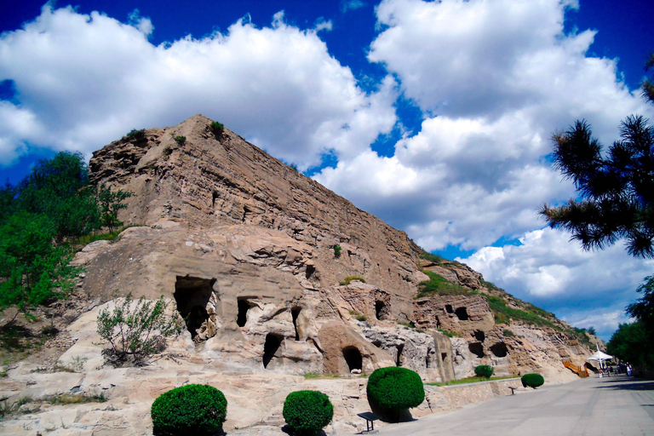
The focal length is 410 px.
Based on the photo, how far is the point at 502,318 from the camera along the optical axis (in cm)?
3678

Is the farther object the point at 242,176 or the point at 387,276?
the point at 387,276

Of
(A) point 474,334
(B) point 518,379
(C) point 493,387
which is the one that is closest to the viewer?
(C) point 493,387

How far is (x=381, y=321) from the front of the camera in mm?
24188

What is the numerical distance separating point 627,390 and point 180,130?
27527 mm

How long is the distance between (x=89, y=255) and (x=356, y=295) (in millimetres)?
15030

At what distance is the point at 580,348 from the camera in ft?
137

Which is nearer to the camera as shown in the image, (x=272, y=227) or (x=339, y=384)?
(x=339, y=384)

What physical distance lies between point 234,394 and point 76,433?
173 inches

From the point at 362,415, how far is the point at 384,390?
4.51 feet

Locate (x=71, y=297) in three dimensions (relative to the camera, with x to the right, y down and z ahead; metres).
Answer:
(-8.91, 2.78, 14.18)

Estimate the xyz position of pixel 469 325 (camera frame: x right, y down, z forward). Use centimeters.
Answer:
(1243, 939, 3538)

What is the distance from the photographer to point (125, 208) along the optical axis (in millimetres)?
22469

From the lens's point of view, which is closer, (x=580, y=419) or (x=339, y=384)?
(x=580, y=419)

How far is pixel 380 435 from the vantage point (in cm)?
1178

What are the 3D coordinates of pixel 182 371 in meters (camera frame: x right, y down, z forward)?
(-4.23, 4.50, 11.90)

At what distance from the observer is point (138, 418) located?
9383mm

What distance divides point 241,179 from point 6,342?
608 inches

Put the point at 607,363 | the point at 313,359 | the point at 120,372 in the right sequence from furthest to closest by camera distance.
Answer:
the point at 607,363 → the point at 313,359 → the point at 120,372

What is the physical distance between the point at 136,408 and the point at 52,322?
19.3 ft

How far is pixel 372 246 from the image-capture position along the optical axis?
1521 inches

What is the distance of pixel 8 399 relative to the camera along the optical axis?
914 centimetres

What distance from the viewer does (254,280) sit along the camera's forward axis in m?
17.3
